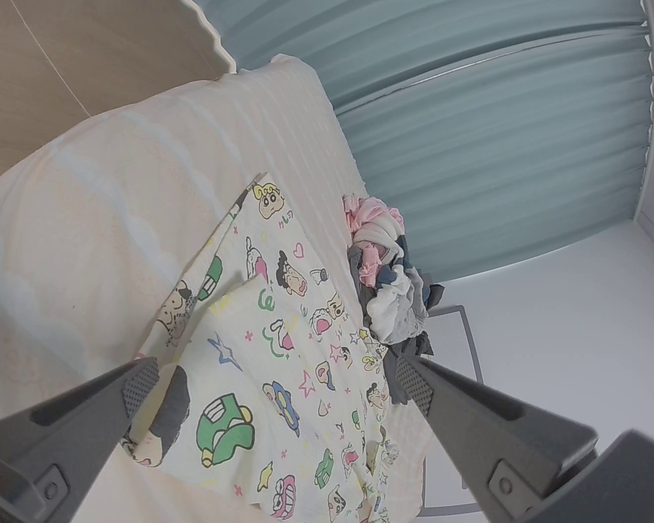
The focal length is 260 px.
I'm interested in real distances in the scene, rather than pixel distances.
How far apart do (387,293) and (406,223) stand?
140.5cm

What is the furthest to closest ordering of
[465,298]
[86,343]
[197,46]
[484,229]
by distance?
[465,298] → [484,229] → [197,46] → [86,343]

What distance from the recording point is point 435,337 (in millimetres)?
1935

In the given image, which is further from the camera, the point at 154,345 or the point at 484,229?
the point at 484,229

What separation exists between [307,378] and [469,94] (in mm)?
1597

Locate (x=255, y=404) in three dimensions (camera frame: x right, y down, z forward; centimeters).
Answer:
(-4.2, 9.2, 14.8)

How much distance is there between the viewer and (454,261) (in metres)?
2.10

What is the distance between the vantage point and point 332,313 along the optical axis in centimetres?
39.5

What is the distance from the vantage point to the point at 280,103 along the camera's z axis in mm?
423

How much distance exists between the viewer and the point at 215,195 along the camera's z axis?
19.8 cm

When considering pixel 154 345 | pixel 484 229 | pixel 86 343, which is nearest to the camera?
pixel 86 343

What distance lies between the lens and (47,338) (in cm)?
6.5

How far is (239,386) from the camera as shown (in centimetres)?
13.9

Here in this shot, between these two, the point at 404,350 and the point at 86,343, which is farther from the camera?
the point at 404,350

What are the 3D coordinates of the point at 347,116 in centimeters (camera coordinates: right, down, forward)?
(14.2, -80.4, 131.2)

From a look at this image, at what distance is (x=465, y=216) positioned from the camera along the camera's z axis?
69.13 inches

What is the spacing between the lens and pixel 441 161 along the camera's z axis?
147.9 centimetres

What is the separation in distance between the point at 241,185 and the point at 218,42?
1452 millimetres

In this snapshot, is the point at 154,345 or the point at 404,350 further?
the point at 404,350

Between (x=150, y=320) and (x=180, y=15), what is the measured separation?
1517mm

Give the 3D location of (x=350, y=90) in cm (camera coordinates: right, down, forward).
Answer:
(16.2, -91.3, 122.1)

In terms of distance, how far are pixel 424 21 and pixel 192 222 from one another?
1.51 meters

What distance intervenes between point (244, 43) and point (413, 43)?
2.935ft
